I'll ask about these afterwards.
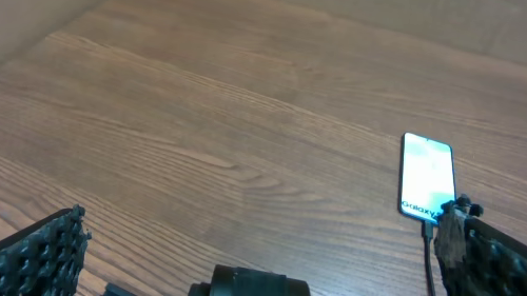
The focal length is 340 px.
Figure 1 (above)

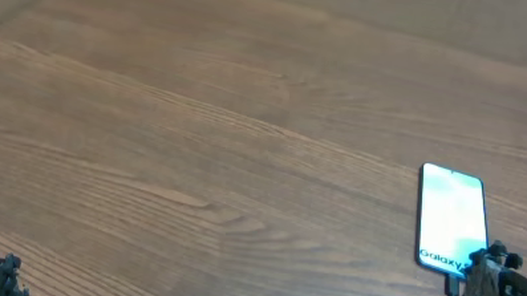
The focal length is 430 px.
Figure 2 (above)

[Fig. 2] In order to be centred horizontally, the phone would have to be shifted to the left.
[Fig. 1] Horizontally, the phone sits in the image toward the right.
